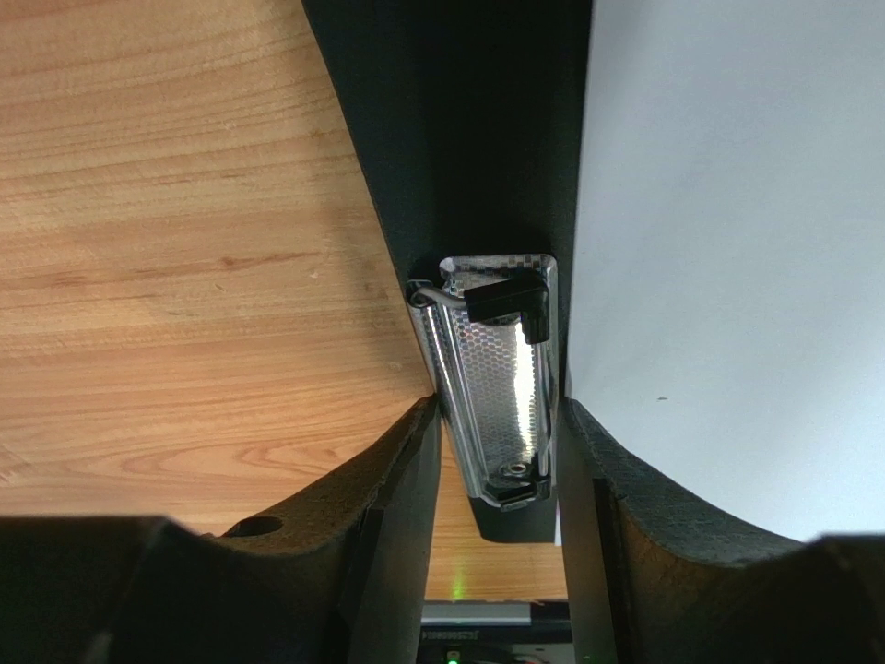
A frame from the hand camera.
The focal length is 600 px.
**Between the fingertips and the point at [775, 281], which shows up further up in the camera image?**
The point at [775, 281].

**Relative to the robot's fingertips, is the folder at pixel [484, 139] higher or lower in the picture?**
Higher.

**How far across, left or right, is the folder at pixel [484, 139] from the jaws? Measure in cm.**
Left: 0.2 cm.

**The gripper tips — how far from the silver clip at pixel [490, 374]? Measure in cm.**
~2.1 cm.

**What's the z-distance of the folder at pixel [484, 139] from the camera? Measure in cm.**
~9.2 cm.

